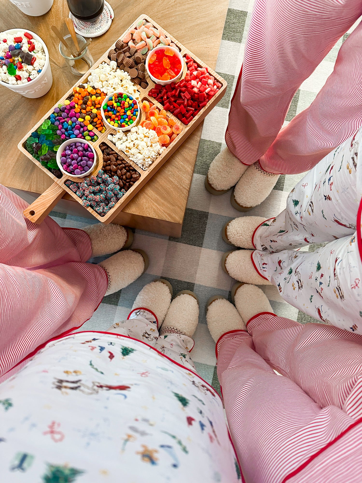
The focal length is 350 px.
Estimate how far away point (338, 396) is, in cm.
54.9
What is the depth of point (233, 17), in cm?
128.2
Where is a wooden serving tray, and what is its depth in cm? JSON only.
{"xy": [145, 175], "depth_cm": 79.1}
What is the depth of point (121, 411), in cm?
46.6
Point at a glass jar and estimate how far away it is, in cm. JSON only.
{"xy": [70, 57], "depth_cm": 78.6}
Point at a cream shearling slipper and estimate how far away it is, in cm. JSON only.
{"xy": [108, 238], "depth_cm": 117.5}
